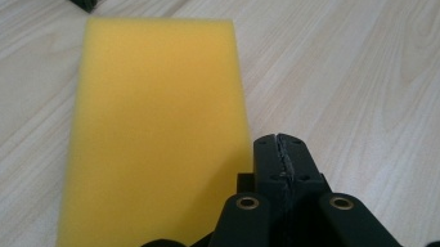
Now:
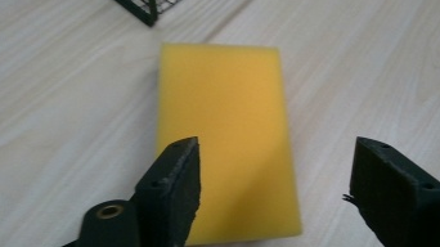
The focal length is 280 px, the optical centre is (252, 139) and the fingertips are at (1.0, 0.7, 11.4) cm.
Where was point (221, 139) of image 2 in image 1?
[157, 127]
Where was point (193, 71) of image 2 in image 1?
[125, 48]
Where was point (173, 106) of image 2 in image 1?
[95, 89]
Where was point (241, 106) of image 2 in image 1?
[184, 86]
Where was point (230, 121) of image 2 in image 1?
[169, 105]
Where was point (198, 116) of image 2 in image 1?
[128, 100]
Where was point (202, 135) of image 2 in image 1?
[131, 123]
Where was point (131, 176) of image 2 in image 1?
[49, 185]
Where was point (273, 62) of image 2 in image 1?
[226, 36]
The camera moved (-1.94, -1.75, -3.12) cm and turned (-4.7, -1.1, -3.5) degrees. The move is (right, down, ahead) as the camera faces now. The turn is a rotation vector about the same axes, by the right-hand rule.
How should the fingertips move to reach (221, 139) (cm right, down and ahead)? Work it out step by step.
Same point in image 1: (157, 127)
Lens distortion: small
Without the rotation = (157, 127) rotated by (4.7, 1.1, 3.5) degrees = (164, 98)
Parallax in x = 164 − 221 = -57 px
Pixels from centre = 164 − 252 = -88 px
Depth = (focal length × move right − pixels from centre × move ahead) / parallax = (280 × (-1.94) − (-88) × (-3.12)) / (-57) = (-543.2 − 274.56) / (-57) = -817.76 / (-57) = 14.3 cm
Right of the camera = (x − centre x) × depth / focal length = (221 − 252) × 14.3 / 280 = -1.6 cm
Down from the camera = (y − centre y) × depth / focal length = (139 − 139) × 14.3 / 280 = 0.0 cm
Offset = (right, down, depth) − fingertips = (-1.6, 0.0, 14.3) − (1.0, 0.7, 11.4) = (-2.6, -0.7, 2.9) cm
Between the fingers? no
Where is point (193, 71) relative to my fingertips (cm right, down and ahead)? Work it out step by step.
Same point in image 1: (125, 48)
Lens distortion: small
Without the rotation = (125, 48) rotated by (4.7, 1.1, 3.5) degrees = (134, 15)
Parallax in x = 134 − 193 = -59 px
Pixels from centre = 134 − 252 = -118 px
Depth = (focal length × move right − pixels from centre × move ahead) / parallax = (280 × (-1.94) − (-118) × (-3.12)) / (-59) = (-543.2 − 368.16) / (-59) = -911.36 / (-59) = 15.4 cm
Right of the camera = (x − centre x) × depth / focal length = (193 − 252) × 15.4 / 280 = -3.2 cm
Down from the camera = (y − centre y) × depth / focal length = (71 − 139) × 15.4 / 280 = -3.7 cm
Offset = (right, down, depth) − fingertips = (-3.2, -3.7, 15.4) − (1.0, 0.7, 11.4) = (-4.2, -4.4, 4.0) cm
Between the fingers? no
